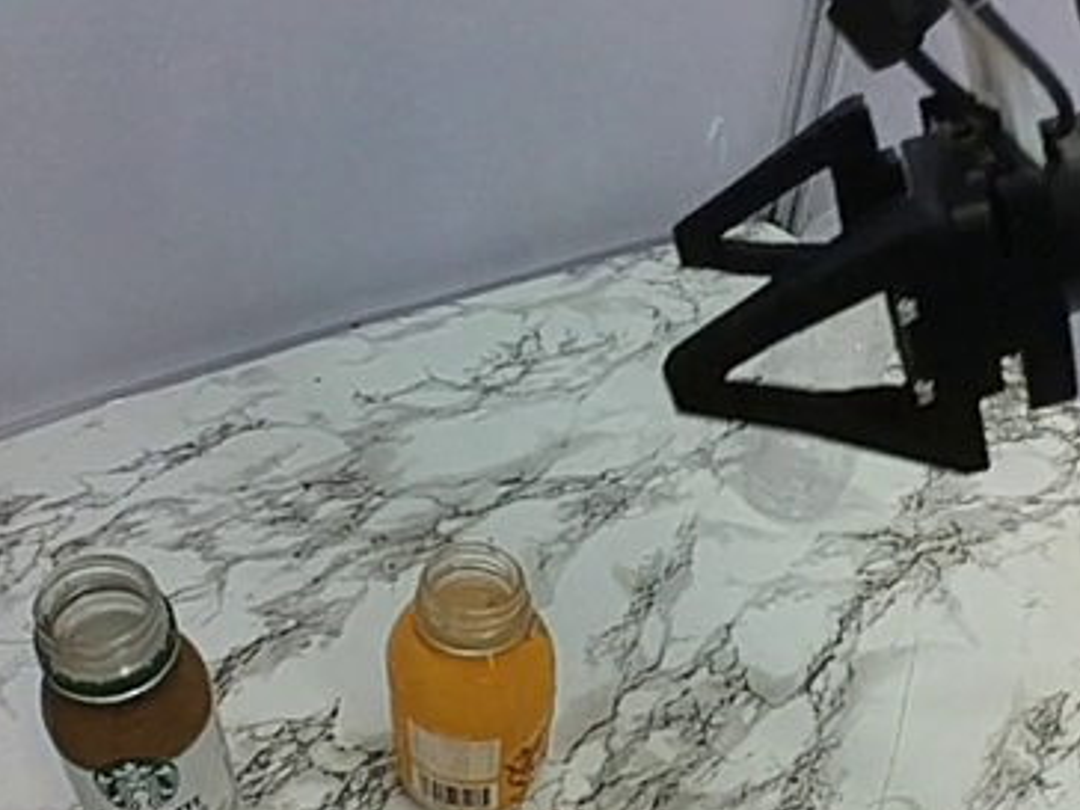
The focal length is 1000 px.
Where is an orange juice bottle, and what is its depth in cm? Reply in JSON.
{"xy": [470, 645], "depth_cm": 32.7}
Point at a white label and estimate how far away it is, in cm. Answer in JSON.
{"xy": [155, 808], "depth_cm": 24.3}
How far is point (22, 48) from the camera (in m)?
0.442
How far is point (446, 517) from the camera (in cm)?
52.6
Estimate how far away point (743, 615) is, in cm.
50.1
